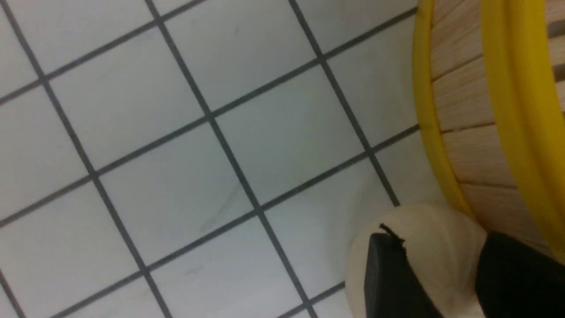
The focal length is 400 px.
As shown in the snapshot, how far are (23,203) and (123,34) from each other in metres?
0.073

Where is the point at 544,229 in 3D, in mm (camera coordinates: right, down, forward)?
(66, 17, 102)

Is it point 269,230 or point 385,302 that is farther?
point 269,230

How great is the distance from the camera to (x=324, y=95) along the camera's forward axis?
15.3 centimetres

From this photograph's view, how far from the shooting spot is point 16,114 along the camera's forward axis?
0.485 ft

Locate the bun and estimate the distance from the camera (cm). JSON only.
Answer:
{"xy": [446, 265], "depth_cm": 12.3}

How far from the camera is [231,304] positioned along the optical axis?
151mm

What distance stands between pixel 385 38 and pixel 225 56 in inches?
2.44

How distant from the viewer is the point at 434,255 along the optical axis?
125 millimetres

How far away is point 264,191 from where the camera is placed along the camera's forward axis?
0.498 feet

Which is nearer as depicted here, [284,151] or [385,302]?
[385,302]

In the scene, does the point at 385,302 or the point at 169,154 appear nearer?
the point at 385,302

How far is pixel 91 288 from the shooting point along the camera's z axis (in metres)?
0.149

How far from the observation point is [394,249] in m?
0.103

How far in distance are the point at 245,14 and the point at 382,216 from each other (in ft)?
0.303

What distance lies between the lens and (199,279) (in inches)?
5.92

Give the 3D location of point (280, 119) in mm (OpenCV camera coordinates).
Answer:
(-1, -17, 152)

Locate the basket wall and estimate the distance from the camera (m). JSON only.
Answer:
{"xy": [468, 101], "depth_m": 0.121}

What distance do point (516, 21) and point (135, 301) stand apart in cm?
14.9
